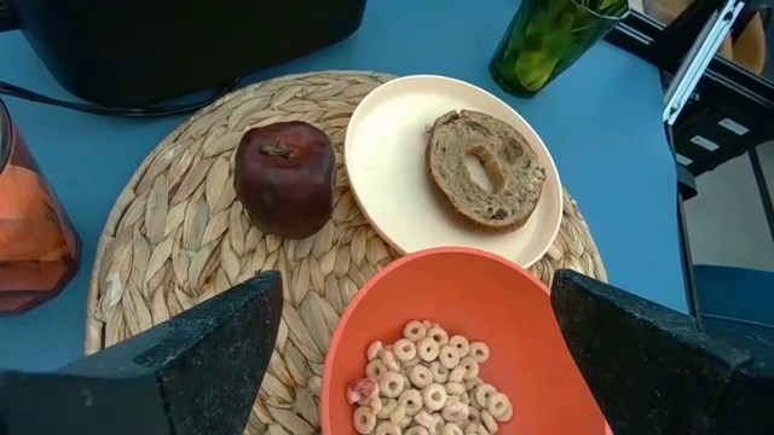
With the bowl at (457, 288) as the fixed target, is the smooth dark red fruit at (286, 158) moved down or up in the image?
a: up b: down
b
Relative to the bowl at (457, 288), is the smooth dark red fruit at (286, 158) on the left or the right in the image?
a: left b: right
a
